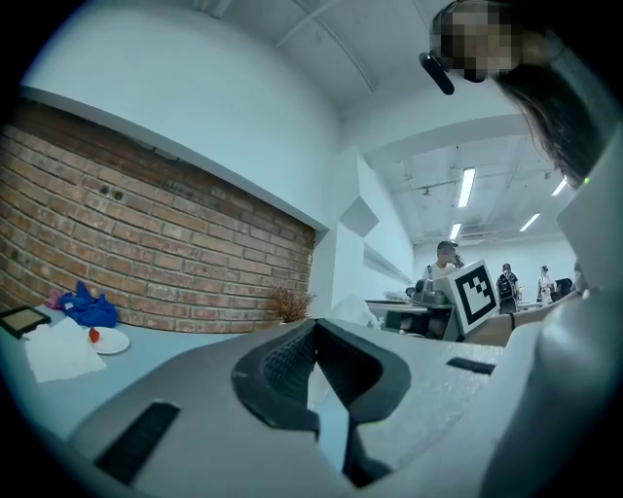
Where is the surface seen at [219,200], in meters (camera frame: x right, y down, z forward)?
(-0.429, -0.218, 0.595)

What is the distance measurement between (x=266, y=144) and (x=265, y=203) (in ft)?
1.045

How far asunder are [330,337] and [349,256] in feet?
3.219

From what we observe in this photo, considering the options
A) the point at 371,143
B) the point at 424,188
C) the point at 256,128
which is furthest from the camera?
the point at 424,188

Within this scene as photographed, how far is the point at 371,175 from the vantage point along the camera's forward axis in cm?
117.3

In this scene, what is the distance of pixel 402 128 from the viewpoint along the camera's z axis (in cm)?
89.3

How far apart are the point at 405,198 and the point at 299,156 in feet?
10.115

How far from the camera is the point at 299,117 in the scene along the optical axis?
0.864 metres

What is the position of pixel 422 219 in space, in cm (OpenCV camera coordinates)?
(309.5, -81.1, 353.1)

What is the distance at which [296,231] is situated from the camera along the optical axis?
0.941 meters

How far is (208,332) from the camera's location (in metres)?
0.497

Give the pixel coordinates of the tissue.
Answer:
(349, 309)

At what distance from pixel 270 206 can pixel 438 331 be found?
852 mm

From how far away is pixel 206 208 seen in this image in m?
0.550

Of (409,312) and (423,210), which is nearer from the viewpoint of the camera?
(409,312)

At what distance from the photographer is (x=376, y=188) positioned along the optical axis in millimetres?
1212

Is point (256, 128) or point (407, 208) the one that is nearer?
point (256, 128)

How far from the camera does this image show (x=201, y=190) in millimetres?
534
